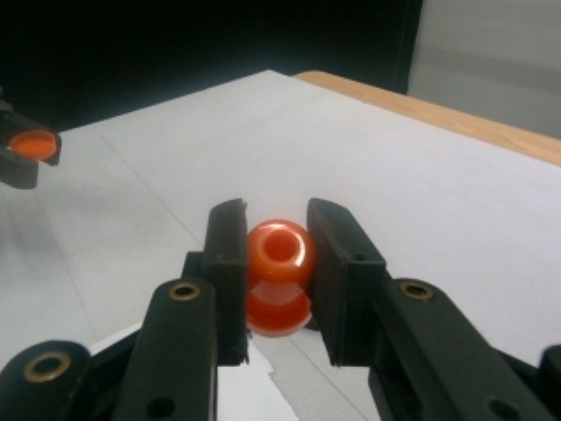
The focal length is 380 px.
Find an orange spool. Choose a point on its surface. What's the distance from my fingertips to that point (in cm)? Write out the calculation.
Where the fingertips would meet: pixel (273, 232), depth ≈ 11.2 cm
Orange spool: pixel (281, 242), depth ≈ 9.6 cm
Forward = object depth − fingertip depth = 9.6 − 11.2 = -1.6 cm
Right of the fingertips ≈ 0.1 cm
Down from the fingertips ≈ 0.2 cm
Distance = √(forward² + right² + down²) = √((-1.6)² + 0.1² + 0.2²) = 1.6 cm
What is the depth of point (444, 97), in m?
1.596
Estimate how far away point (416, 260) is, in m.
0.258
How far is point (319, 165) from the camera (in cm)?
36.8
